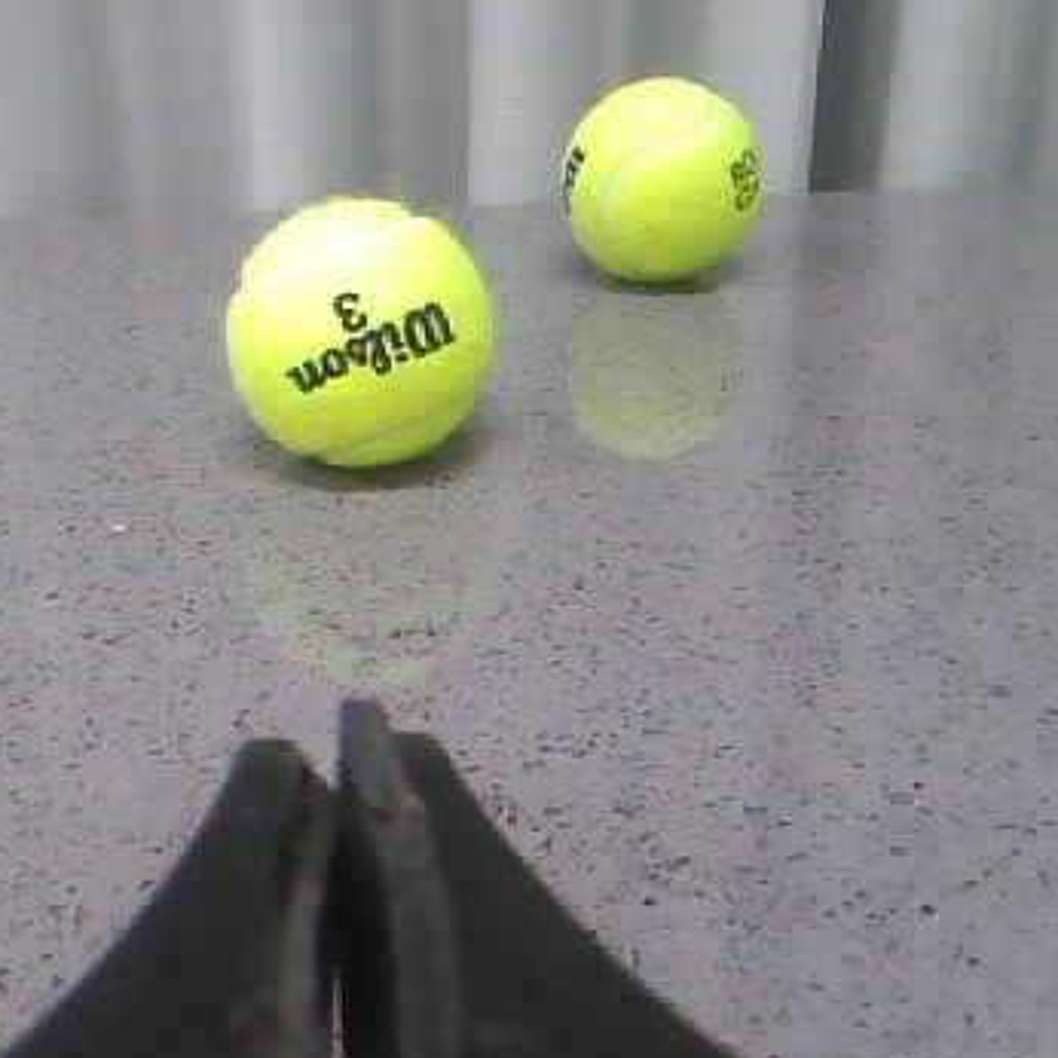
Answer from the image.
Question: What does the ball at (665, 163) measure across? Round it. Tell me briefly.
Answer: The breadth of the ball at (665, 163) is about 6cm.

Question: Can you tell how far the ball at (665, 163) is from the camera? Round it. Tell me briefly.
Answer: Seen from the camera, the ball at (665, 163) lies at a depth of 48cm.

